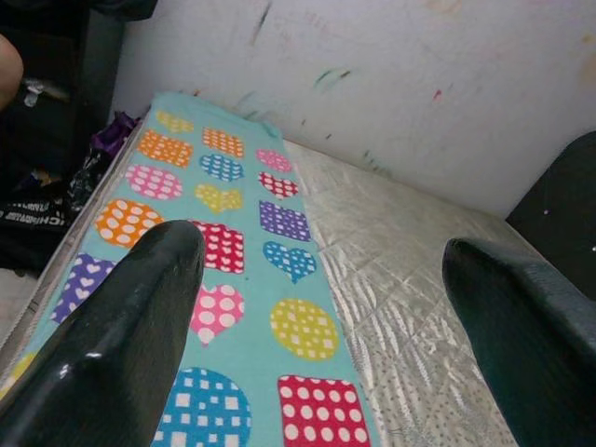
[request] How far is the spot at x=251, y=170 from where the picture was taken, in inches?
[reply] Roughly 41.7 inches from the viewpoint.
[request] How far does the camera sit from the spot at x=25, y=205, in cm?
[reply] The camera is 95.7 centimeters from the spot at x=25, y=205.
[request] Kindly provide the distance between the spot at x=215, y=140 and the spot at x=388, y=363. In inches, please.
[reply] 30.4 inches
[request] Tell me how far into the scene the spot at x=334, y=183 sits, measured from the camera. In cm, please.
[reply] Roughly 127.4 centimeters from the viewpoint.
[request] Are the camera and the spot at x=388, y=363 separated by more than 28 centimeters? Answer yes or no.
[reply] yes
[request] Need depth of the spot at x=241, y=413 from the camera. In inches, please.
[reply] About 19.3 inches.
